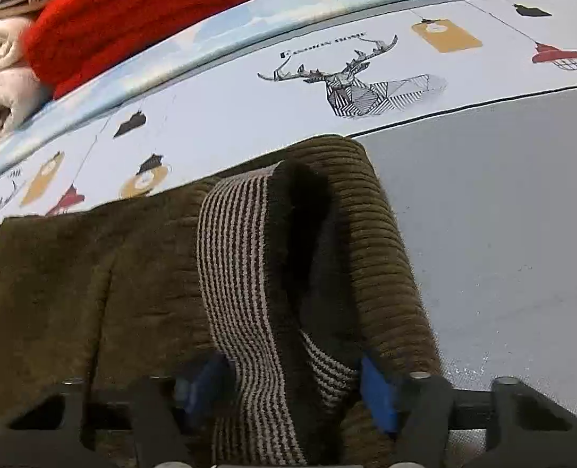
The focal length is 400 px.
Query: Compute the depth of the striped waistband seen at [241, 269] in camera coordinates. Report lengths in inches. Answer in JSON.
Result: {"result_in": 6}
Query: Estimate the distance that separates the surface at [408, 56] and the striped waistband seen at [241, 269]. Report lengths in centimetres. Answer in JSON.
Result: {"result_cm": 38}
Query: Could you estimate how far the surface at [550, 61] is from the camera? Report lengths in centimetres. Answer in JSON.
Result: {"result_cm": 34}
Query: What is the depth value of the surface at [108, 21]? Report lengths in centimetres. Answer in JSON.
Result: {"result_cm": 74}
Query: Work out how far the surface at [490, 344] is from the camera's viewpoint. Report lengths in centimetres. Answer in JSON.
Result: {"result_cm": 18}
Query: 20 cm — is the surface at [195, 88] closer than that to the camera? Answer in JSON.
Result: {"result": false}
